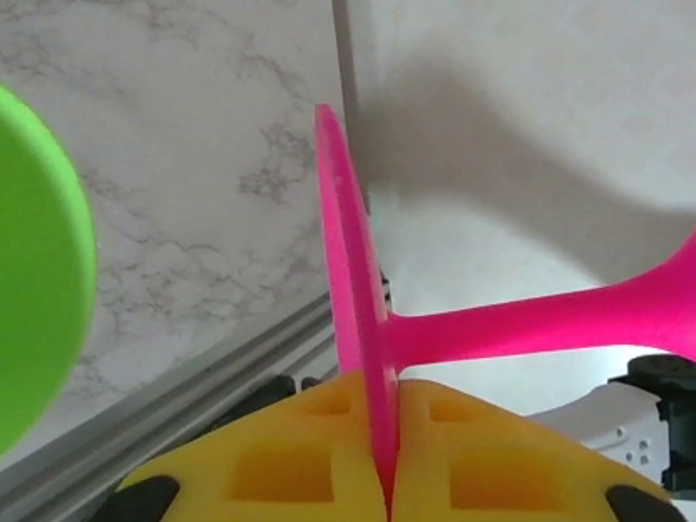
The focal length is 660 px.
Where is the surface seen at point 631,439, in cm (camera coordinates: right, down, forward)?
(19.1, 11.9, 43.7)

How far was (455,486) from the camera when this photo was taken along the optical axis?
0.232 feet

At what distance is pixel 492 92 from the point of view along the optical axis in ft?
2.026

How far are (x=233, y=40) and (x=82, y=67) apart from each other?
0.470ft

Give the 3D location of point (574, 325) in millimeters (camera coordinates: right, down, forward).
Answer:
(36, 10, 104)

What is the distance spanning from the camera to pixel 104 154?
14.66 inches

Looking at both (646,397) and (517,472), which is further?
(646,397)

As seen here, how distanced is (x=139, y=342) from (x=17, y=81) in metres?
0.160

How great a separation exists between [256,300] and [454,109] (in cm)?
28.5

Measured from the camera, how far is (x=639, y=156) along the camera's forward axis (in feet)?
1.877

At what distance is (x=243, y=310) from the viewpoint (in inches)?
19.26

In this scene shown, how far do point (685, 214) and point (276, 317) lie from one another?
371 mm

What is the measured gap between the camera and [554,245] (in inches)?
24.78

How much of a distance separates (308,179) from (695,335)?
480 millimetres

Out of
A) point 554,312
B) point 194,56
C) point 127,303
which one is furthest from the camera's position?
point 194,56

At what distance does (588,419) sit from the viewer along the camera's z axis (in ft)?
1.453

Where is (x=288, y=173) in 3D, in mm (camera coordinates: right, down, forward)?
(-49, -73, 543)

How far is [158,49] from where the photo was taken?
0.407 m

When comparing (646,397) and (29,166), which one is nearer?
(29,166)

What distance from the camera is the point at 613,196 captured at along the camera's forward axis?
0.592 metres

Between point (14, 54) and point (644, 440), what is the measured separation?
446mm

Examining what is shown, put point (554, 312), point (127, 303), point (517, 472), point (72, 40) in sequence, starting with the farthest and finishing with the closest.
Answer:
1. point (127, 303)
2. point (72, 40)
3. point (554, 312)
4. point (517, 472)
